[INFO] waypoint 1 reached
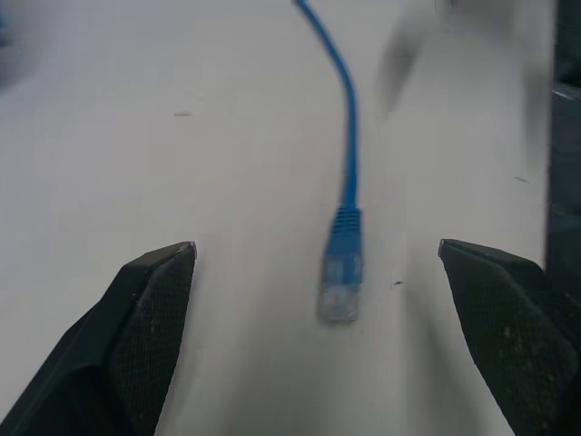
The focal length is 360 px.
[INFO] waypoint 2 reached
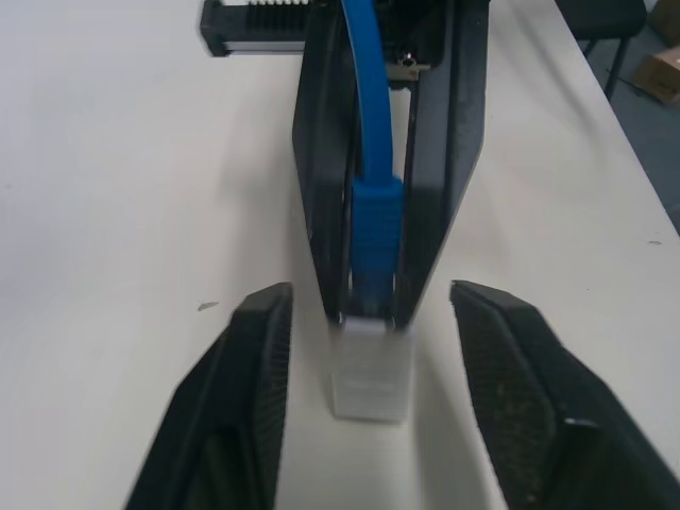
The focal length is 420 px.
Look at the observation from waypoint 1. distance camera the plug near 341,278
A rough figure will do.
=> 12 centimeters
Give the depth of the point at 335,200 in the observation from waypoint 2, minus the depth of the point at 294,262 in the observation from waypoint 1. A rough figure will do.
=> -4 centimeters
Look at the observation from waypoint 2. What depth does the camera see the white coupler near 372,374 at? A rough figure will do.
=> 10 centimeters
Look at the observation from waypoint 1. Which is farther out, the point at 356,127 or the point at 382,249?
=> The point at 356,127
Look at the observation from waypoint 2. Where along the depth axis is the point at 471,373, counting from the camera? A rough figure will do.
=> 10 centimeters
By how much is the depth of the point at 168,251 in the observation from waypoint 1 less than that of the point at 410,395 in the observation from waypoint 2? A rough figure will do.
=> 3 centimeters
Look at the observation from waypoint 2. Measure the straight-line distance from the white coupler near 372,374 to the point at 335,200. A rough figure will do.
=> 4 centimeters
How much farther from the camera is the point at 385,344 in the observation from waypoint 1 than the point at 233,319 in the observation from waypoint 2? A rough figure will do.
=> 3 centimeters
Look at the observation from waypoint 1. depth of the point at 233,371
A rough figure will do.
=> 11 centimeters
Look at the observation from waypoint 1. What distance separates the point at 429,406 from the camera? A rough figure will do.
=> 10 centimeters
